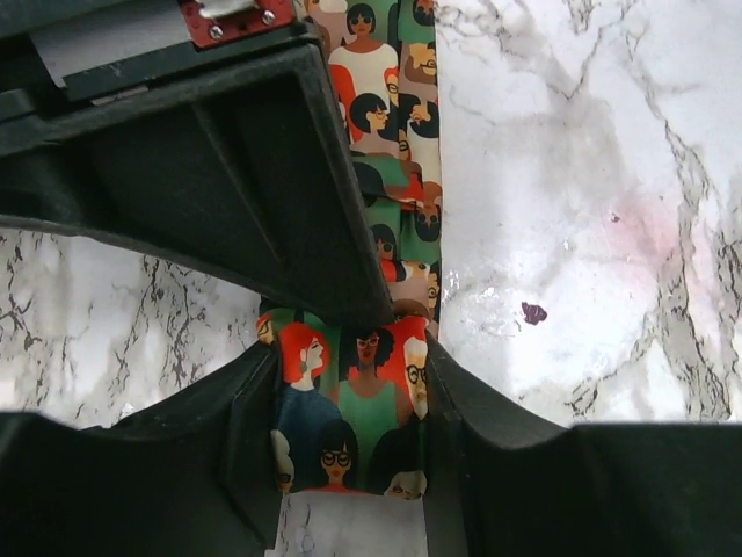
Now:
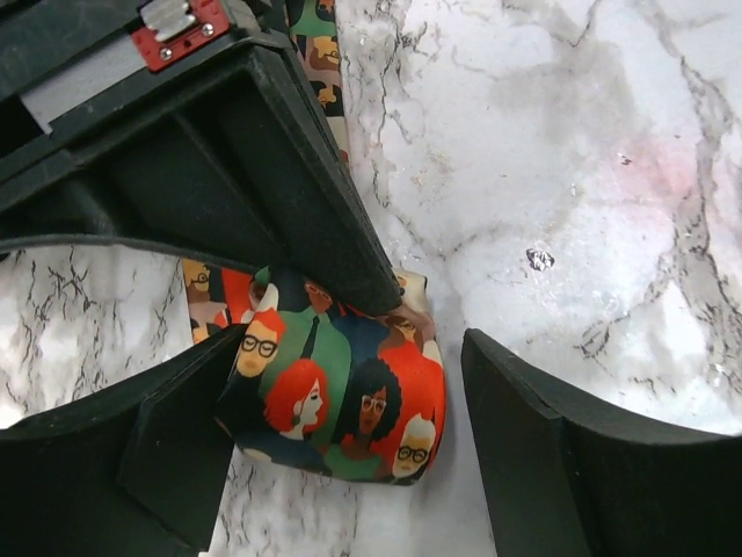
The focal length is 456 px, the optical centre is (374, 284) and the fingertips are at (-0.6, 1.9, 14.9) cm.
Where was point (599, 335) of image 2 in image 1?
[588, 393]
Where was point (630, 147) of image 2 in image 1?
[618, 205]
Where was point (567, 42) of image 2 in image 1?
[562, 94]
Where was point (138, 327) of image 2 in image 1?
[93, 370]
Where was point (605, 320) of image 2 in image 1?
[594, 377]
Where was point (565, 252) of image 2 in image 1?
[557, 306]
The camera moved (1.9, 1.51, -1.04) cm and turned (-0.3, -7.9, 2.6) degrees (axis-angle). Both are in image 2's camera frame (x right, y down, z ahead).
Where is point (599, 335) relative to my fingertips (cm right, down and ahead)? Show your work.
Match in image 1: (588, 393)
Lens distortion: small
Without the rotation = (588, 393) rotated by (0.3, 7.9, -2.6) degrees = (675, 387)
Shift in x = 675 - 599 = 76 px
Pixels from centre = 675 - 374 = 301 px
Depth = (focal length * move right - pixels from centre * move ahead) / shift = (456 * 1.9 - 301 * (-1.04)) / 76 = (866.4 - (-313.04)) / 76 = 1179.44 / 76 = 15.5 cm
Right of the camera ~ 7.8 cm
Down from the camera ~ 1.8 cm
Offset = (right, down, depth) - fingertips = (7.8, 1.8, 15.5) - (-0.6, 1.9, 14.9) = (8.4, -0.1, 0.6) cm
Between the fingers? no
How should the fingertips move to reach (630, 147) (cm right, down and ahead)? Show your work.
Match in image 1: (618, 205)
Lens distortion: small
Without the rotation = (618, 205) rotated by (0.3, 7.9, -2.6) degrees = (702, 182)
Shift in x = 702 - 630 = 72 px
Pixels from centre = 702 - 374 = 328 px
Depth = (focal length * move right - pixels from centre * move ahead) / shift = (456 * 1.9 - 328 * (-1.04)) / 72 = (866.4 - (-341.12)) / 72 = 1207.52 / 72 = 16.8 cm
Right of the camera ~ 9.6 cm
Down from the camera ~ -5.1 cm
Offset = (right, down, depth) - fingertips = (9.6, -5.1, 16.8) - (-0.6, 1.9, 14.9) = (10.2, -7.0, 1.9) cm
Between the fingers? no
